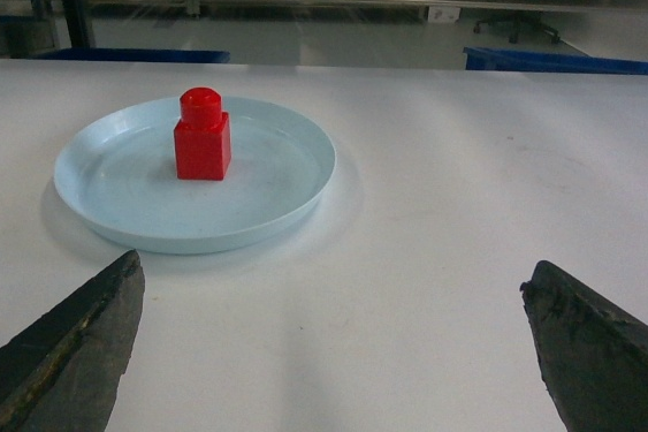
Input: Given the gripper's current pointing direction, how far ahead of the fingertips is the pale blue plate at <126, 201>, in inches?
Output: 6.7 in
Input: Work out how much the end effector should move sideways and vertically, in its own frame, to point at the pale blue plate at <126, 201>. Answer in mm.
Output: left by 122 mm, down by 101 mm
